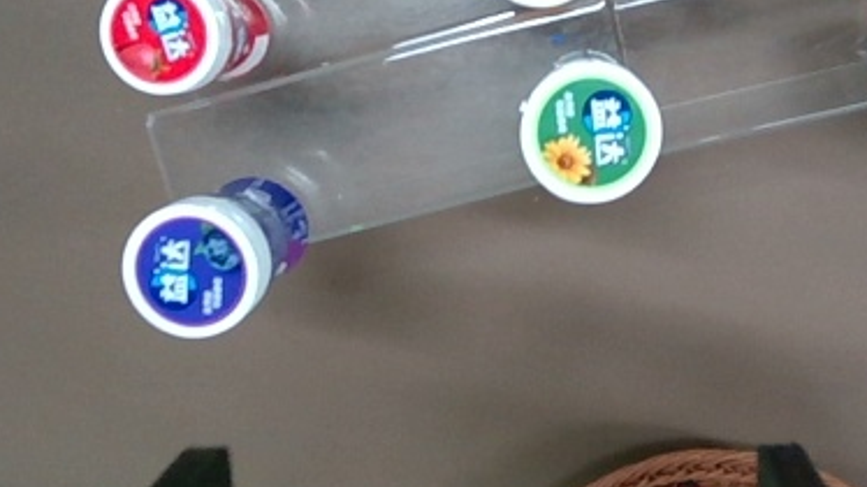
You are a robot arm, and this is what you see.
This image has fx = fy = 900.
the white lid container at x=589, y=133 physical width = 2 inches
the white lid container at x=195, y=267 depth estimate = 14 inches
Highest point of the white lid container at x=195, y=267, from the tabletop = 9 inches
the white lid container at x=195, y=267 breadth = 2 inches
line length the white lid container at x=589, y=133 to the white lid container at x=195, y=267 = 6 inches
